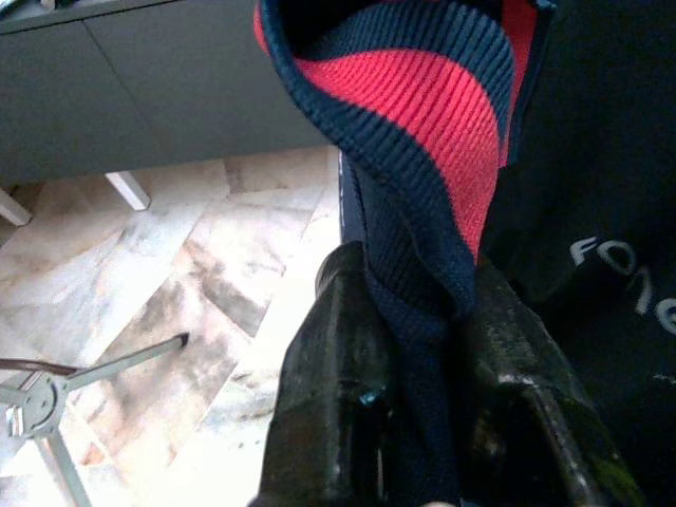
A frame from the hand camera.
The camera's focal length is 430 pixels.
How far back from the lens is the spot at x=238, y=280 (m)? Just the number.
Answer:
1.003
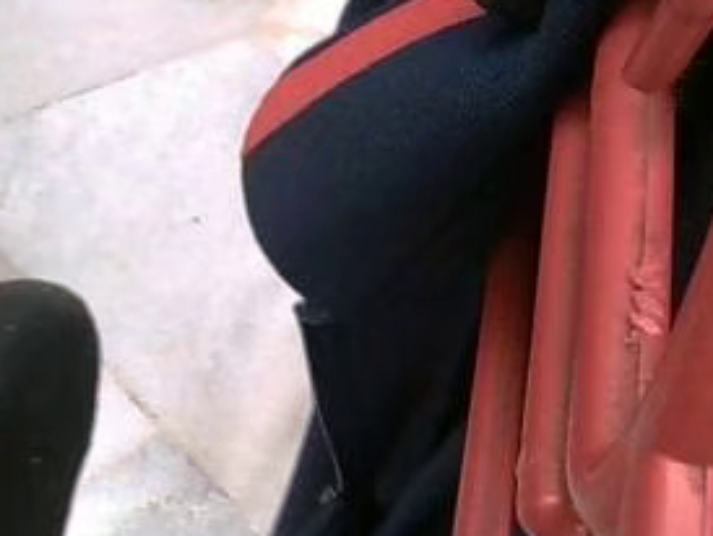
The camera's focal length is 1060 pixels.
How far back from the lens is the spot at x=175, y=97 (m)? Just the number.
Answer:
0.985
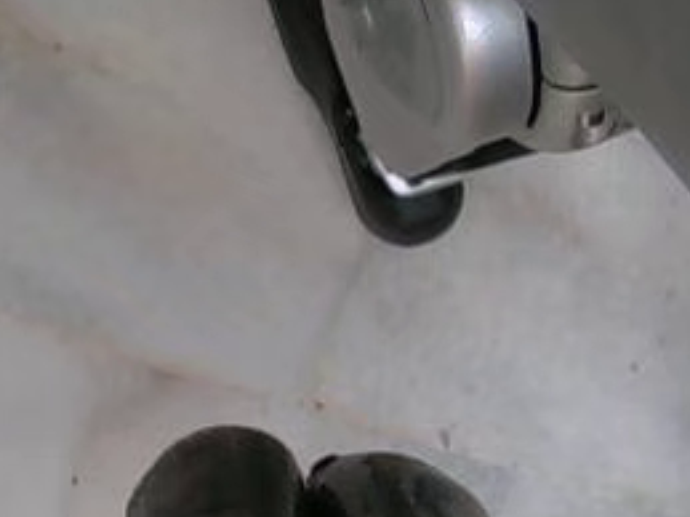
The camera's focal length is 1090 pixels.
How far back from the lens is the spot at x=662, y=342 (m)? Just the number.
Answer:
0.638
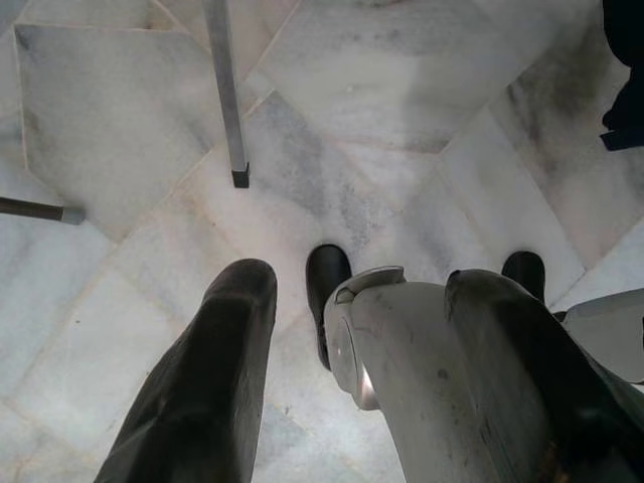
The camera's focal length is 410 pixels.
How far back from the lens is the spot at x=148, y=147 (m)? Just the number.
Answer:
0.612
